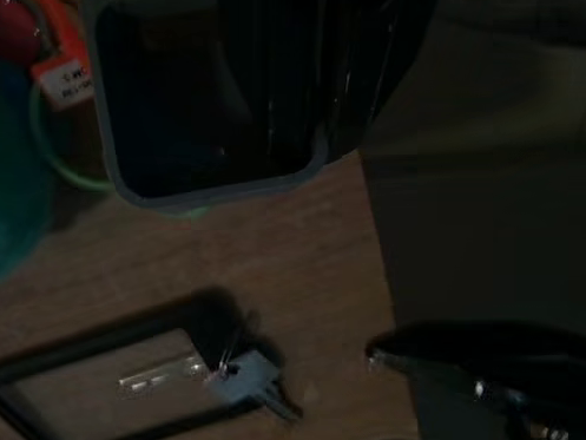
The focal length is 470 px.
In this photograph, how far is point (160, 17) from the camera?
0.112 m

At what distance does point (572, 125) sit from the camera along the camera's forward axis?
2.873 ft

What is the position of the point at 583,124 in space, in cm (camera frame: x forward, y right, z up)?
(87.9, 52.8, 17.4)

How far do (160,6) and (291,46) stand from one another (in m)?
0.057

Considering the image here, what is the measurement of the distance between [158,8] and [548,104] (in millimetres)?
899

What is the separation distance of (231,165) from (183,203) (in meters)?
0.014

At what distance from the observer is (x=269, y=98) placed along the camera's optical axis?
0.251 feet

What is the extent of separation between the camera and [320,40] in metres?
0.075

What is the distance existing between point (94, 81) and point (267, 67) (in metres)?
0.049

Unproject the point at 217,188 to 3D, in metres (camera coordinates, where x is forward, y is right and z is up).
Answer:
(0.099, -0.016, 0.007)

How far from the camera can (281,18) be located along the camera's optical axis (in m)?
0.065

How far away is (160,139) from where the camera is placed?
0.355ft

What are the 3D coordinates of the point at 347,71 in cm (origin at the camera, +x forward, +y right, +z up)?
(7.5, 0.9, 2.4)

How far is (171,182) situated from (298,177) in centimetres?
2.8

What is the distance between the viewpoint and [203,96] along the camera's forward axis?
0.114m

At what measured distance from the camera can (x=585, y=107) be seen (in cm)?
86.6

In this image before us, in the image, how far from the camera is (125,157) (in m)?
0.101
